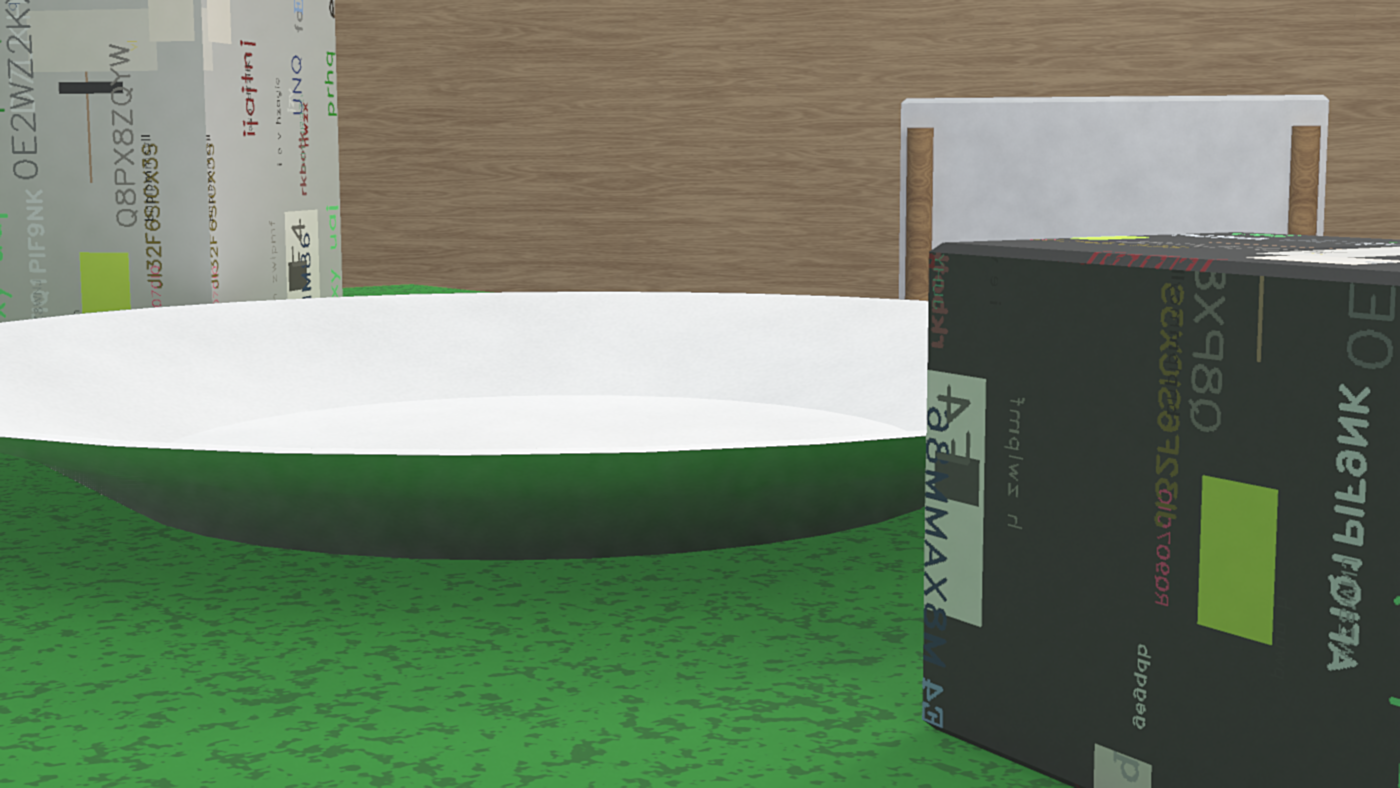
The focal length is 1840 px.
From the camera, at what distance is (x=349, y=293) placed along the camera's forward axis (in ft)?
2.110

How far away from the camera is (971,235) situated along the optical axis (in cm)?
189.6

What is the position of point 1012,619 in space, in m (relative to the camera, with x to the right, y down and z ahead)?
(0.025, 0.018, 0.147)

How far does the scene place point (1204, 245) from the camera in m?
0.146

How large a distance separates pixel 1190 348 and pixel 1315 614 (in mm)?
20

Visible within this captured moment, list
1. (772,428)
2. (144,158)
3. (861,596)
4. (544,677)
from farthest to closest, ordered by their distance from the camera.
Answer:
(144,158) > (772,428) > (861,596) > (544,677)

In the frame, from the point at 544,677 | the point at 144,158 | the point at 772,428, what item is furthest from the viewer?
the point at 144,158

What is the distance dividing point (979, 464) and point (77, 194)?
0.866ft

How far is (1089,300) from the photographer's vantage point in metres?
0.137

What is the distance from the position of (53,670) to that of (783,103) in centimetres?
367.2

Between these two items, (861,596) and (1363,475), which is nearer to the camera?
(1363,475)

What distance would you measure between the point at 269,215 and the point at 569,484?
208 millimetres

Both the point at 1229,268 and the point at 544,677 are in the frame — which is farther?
the point at 544,677

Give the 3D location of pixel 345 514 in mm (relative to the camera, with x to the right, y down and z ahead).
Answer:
(-41, 14, 212)

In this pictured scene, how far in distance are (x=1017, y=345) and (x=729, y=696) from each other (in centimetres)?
4.5

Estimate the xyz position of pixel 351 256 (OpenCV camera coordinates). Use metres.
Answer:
(-0.769, -0.303, 4.048)

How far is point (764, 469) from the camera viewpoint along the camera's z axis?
0.644ft

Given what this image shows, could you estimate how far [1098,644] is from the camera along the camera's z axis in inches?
5.44

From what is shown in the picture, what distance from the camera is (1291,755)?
0.404ft

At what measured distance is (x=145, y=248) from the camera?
0.362m

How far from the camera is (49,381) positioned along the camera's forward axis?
0.970 ft

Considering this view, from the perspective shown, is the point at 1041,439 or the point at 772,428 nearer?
the point at 1041,439

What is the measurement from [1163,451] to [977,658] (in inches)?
1.11
